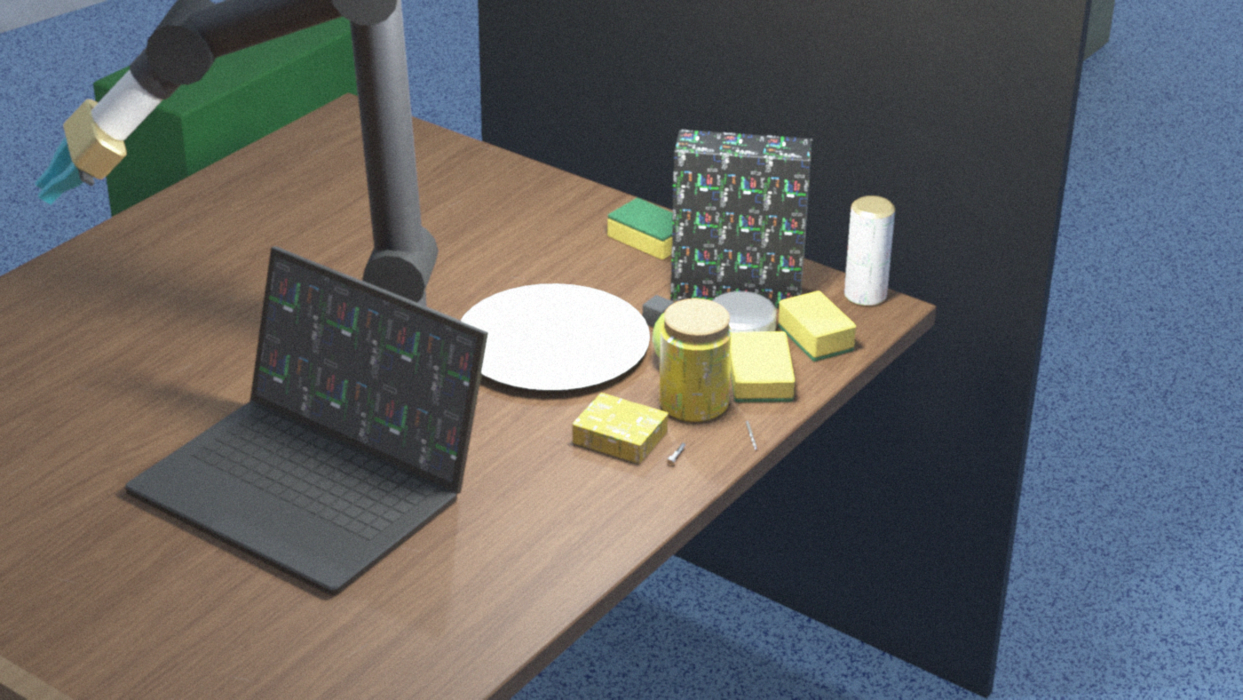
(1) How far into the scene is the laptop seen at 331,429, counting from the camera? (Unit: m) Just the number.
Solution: 2.40
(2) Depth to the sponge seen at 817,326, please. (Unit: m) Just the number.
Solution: 2.56
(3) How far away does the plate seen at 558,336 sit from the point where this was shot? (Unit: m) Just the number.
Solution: 2.60
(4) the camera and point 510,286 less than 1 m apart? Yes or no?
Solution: No.
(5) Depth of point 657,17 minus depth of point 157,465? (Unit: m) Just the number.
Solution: 0.81
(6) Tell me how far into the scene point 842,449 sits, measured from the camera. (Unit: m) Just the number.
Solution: 3.33
